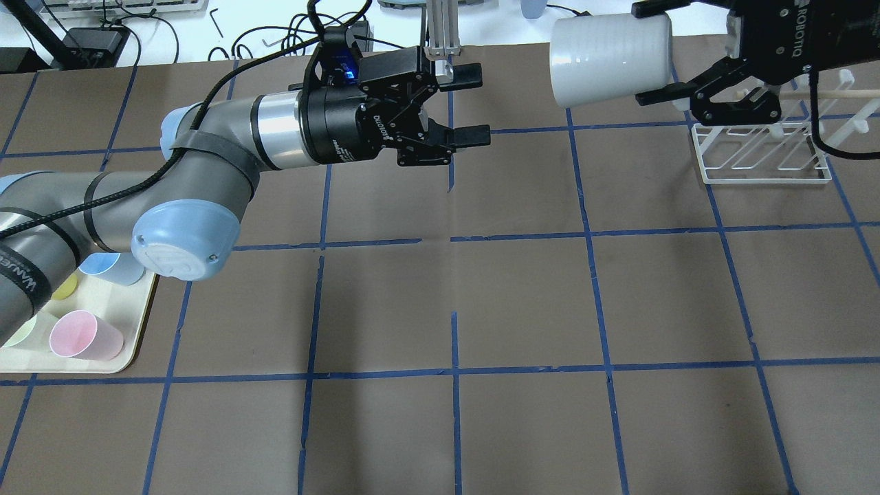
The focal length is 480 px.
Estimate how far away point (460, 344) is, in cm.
80.2
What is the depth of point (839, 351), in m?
0.768
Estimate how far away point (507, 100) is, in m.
1.005
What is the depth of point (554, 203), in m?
0.904
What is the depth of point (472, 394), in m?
0.770
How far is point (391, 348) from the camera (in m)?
0.805
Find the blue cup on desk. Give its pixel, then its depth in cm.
(532, 9), 118.9 cm
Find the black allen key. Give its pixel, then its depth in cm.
(211, 13), 129.0 cm
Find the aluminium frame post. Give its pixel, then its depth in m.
(443, 18), 0.978 m
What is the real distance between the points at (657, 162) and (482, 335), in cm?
48.4
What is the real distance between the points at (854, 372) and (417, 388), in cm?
68.6
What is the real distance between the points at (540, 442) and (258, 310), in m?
0.522
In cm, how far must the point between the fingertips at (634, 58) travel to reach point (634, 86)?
2.4
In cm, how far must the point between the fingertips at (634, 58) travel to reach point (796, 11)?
10.8
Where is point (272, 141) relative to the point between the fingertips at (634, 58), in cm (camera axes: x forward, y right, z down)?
7.8, -31.5, 4.9
